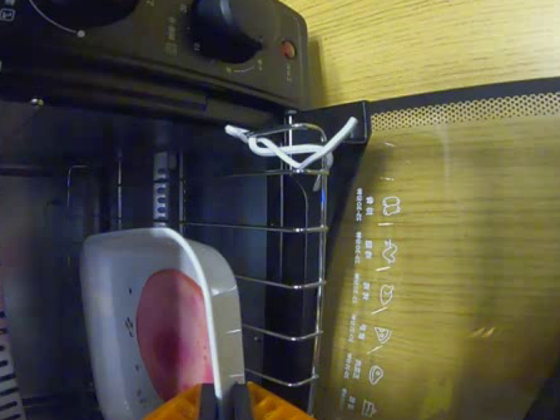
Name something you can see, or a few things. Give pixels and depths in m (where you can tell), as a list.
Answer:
- white cord (288, 144)
- wire rack (283, 257)
- door handle (559, 395)
- white dish (132, 319): 0.205 m

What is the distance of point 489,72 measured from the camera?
0.548ft

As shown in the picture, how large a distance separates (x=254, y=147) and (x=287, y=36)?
2.92 inches

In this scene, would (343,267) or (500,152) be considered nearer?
(500,152)

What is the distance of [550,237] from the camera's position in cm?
15.2

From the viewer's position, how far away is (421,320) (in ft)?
0.621

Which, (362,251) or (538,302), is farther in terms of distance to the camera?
(362,251)

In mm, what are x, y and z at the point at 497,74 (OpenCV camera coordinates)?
(104, -72, 164)

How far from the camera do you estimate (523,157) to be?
0.160m

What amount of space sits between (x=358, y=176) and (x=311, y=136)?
45 mm

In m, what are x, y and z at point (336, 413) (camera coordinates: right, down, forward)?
(0.038, 0.137, 0.216)

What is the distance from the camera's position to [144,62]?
12.7 centimetres

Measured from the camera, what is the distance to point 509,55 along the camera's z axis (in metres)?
0.159

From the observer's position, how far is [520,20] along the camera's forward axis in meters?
0.152

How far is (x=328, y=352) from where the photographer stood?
0.726ft

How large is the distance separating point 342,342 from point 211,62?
17.6 centimetres

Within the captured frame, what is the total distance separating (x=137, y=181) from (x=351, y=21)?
19.4 centimetres

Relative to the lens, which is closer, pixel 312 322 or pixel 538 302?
pixel 538 302
